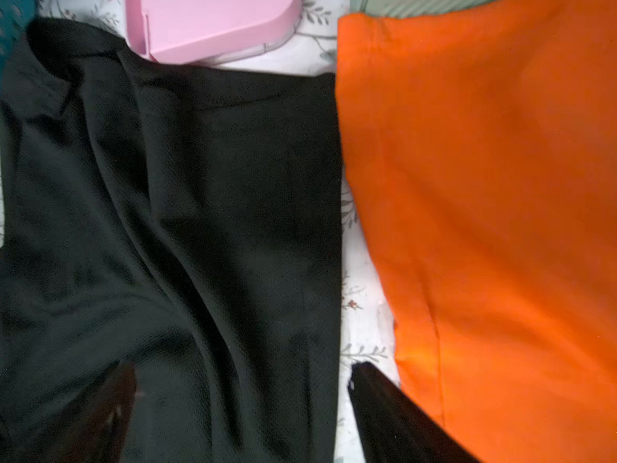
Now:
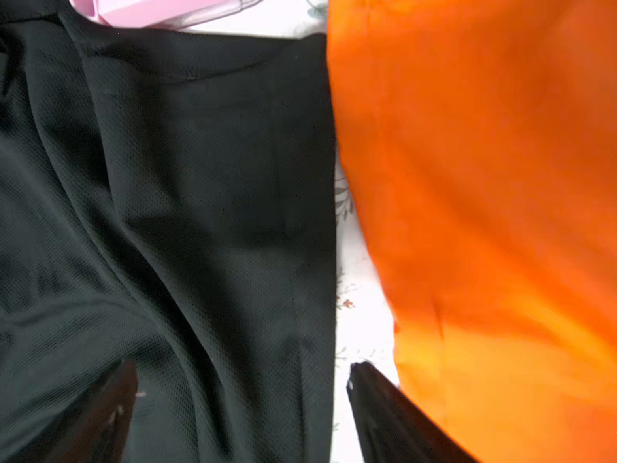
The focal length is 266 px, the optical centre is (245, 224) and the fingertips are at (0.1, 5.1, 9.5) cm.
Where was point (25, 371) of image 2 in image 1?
[54, 358]
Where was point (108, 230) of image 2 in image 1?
[144, 229]
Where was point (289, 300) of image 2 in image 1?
[299, 298]
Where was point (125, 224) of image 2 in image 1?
[159, 224]
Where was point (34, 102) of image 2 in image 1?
[89, 121]
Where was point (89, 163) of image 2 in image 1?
[132, 172]
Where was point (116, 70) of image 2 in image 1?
[160, 97]
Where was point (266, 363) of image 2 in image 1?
[277, 356]
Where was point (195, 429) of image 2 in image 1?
[210, 416]
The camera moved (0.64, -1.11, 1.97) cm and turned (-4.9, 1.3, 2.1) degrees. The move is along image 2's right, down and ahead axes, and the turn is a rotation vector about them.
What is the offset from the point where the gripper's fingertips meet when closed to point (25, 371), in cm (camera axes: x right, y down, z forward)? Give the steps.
In image 1: (54, 358)
Lens distortion: small
Corrected for the turn = (54, 358) rotated by (4.9, -1.3, -2.1) degrees = (57, 339)
Shift in x = 57 - 25 = 32 px
Pixels from centre = 57 - 245 = -188 px
Depth = (focal length * move right - pixels from centre * move ahead) / shift = (266 * 0.64 - (-188) * 1.97) / 32 = (170.24 - (-370.36)) / 32 = 540.6 / 32 = 16.9 cm
Right of the camera ~ -14.0 cm
Down from the camera ~ 8.8 cm
From the fingertips = (right, down, depth) - fingertips = (-14.0, 8.8, 16.9) - (0.1, 5.1, 9.5) = (-14.1, 3.7, 7.4) cm
Is that point where the fingertips would close? no
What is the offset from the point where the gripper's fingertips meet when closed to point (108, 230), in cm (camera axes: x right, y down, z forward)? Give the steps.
In image 1: (144, 229)
Lens distortion: small
Corrected for the turn = (144, 229) rotated by (4.9, -1.3, -2.1) degrees = (137, 210)
Shift in x = 137 - 108 = 29 px
Pixels from centre = 137 - 245 = -108 px
Depth = (focal length * move right - pixels from centre * move ahead) / shift = (266 * 0.64 - (-108) * 1.97) / 29 = (170.24 - (-212.76)) / 29 = 383 / 29 = 13.2 cm
Right of the camera = (x - centre x) * depth / focal length = (108 - 245) * 13.2 / 266 = -6.8 cm
Down from the camera = (y - centre y) * depth / focal length = (230 - 224) * 13.2 / 266 = 0.3 cm
From the fingertips = (right, down, depth) - fingertips = (-6.8, 0.3, 13.2) - (0.1, 5.1, 9.5) = (-6.9, -4.8, 3.7) cm
Is that point where the fingertips would close? no
